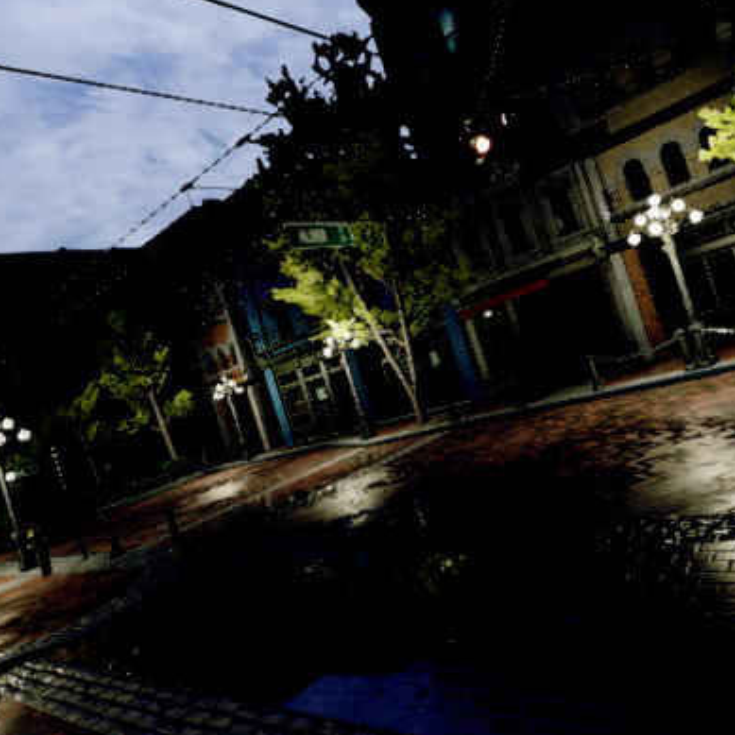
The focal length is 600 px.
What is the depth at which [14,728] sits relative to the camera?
17.9 feet

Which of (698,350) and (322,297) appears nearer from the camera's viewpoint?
(698,350)

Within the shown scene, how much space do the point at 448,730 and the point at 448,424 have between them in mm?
12863

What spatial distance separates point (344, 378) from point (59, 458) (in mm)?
13032

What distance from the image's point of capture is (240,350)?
28.6m

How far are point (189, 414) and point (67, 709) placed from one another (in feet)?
90.8

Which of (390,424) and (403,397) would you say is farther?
(403,397)

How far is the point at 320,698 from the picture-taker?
4.19 m

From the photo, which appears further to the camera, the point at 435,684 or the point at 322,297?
the point at 322,297

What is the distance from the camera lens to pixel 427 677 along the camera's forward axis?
3.99 metres

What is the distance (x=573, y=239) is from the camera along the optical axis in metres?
17.7

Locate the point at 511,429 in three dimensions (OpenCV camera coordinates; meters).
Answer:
(3.11, 1.32, 12.92)

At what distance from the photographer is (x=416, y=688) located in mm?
3903

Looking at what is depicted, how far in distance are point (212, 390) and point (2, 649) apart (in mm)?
23073

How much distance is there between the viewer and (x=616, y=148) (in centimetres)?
1648

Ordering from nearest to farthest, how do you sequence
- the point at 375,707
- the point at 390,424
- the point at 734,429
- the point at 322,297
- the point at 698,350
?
the point at 375,707 → the point at 734,429 → the point at 698,350 → the point at 322,297 → the point at 390,424

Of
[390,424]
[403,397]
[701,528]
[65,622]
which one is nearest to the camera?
[701,528]

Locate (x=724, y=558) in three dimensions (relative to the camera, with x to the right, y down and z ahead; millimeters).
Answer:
(2554, 1355, 4267)

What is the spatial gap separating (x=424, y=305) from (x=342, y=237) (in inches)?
272

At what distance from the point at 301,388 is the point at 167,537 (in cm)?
1353

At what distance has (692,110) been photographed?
1514 cm

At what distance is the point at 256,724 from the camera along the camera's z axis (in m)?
4.12

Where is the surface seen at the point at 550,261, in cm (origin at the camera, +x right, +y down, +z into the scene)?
(548, -316, 1775)
